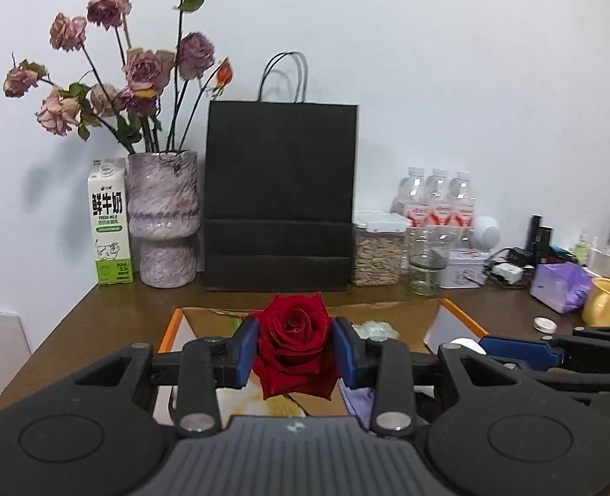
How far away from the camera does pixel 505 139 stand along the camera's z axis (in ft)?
2.273

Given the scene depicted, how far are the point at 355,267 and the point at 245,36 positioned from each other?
19.82 inches

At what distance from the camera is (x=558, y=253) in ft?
2.462

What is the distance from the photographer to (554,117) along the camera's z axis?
69.0 cm

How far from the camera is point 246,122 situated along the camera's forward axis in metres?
0.521

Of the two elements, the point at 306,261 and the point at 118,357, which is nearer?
the point at 118,357

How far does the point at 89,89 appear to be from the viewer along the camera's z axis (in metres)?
0.443

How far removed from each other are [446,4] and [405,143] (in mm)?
376

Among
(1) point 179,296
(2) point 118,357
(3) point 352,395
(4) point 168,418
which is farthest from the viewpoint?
(1) point 179,296

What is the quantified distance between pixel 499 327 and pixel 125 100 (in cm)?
66.8

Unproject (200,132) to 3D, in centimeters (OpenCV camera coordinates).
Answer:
(-20.2, -22.3, 60.1)

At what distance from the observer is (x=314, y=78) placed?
0.607 meters

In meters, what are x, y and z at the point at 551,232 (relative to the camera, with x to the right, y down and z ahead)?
(0.663, -0.037, 0.722)

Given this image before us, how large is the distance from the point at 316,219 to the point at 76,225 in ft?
1.741

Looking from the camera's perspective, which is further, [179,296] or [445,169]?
[445,169]

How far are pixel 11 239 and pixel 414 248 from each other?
3.096 feet

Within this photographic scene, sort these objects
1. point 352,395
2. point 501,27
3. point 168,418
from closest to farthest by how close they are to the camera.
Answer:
point 168,418 < point 352,395 < point 501,27

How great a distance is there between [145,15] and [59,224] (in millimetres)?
497

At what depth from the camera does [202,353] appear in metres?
0.092

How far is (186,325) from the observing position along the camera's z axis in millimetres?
350

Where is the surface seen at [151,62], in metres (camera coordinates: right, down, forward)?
(-0.207, -0.252, 0.370)

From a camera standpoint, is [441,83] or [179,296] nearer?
[179,296]

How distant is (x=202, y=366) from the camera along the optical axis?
0.083m
